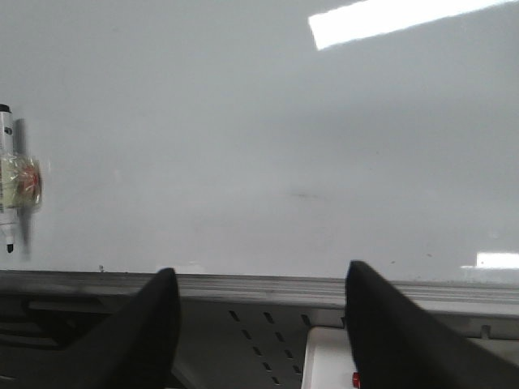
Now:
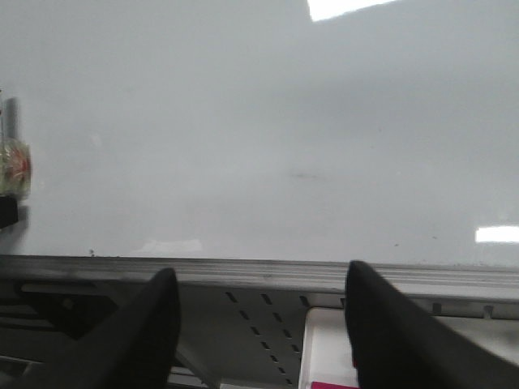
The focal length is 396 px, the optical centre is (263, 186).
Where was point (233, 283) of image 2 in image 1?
[236, 298]
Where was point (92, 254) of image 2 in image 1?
[101, 269]
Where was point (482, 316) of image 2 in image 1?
[480, 336]
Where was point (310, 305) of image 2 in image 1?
[312, 325]
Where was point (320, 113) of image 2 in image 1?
[320, 136]
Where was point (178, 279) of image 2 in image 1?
[184, 295]
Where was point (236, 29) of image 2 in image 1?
[242, 59]
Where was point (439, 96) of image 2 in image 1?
[431, 122]
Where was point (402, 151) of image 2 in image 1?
[397, 173]
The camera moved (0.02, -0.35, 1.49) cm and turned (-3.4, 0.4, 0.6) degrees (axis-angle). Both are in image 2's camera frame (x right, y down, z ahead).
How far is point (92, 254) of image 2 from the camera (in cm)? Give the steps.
Match in image 1: (101, 269)
Lens distortion: small
Without the rotation = (101, 269) rotated by (3.4, -0.4, -0.6) degrees = (100, 247)
Disparity in x = 100 - 92 = 8 px, too small to triangulate
Estimated depth ≈ 32.2 cm
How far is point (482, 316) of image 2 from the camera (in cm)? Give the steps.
Match in image 1: (480, 336)
Lens distortion: small
Without the rotation = (480, 336) rotated by (3.4, -0.4, -0.6) degrees = (474, 307)
Disparity in y = 307 - 316 = -9 px, too small to triangulate
Estimated depth ≈ 35.7 cm
